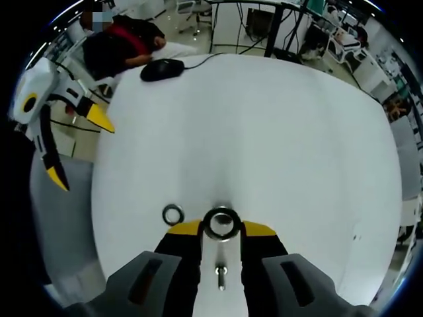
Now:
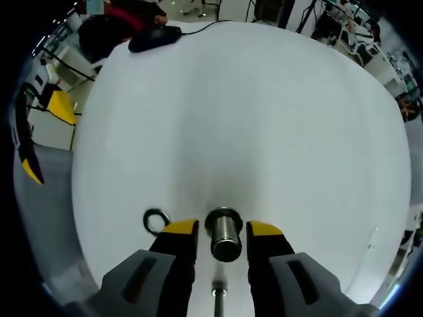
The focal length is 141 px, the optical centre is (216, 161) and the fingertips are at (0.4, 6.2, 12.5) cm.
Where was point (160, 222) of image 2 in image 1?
[176, 215]
